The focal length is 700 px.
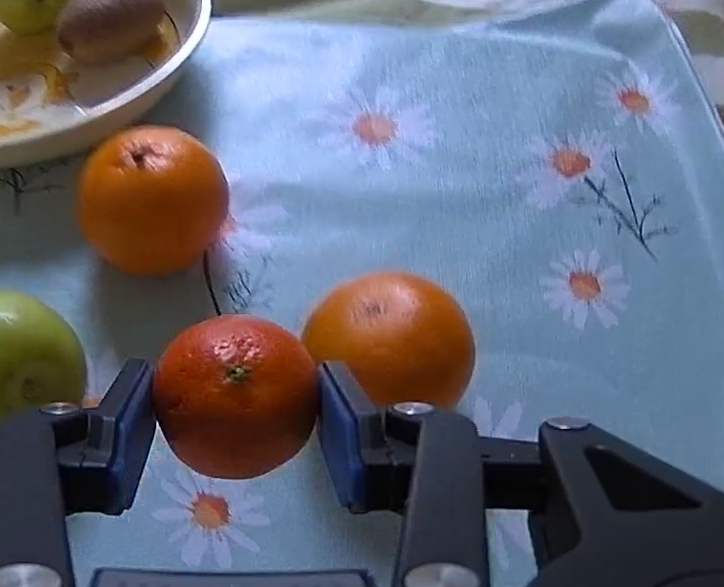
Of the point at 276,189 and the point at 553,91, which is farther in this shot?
the point at 553,91

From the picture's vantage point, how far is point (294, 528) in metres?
0.227

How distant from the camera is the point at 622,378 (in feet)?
0.880

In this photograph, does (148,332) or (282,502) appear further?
(148,332)

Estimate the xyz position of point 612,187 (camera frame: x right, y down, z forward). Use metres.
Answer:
(0.123, -0.048, 0.329)

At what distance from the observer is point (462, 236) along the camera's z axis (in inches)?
12.04

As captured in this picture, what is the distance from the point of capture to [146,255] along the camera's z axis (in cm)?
26.2

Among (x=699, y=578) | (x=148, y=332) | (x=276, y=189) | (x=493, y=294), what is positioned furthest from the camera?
(x=276, y=189)

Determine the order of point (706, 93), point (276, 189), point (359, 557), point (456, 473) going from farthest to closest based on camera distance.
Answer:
point (706, 93) → point (276, 189) → point (359, 557) → point (456, 473)

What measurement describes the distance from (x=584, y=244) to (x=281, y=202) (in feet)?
0.450

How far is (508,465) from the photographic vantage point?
9.4cm

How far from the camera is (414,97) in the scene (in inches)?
14.14

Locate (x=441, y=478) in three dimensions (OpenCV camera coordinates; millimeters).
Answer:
(10, 22, 84)

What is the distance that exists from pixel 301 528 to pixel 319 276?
0.345 ft

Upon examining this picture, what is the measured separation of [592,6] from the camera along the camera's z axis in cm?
42.0

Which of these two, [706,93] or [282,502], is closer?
[282,502]

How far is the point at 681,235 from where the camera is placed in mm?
312

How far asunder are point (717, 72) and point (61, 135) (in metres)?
0.636

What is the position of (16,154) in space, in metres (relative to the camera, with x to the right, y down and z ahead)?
(-0.154, -0.061, 0.287)

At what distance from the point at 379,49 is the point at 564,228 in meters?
0.151

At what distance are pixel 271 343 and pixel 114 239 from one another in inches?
6.03

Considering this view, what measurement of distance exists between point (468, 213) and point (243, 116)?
0.122 metres

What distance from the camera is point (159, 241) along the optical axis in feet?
0.848
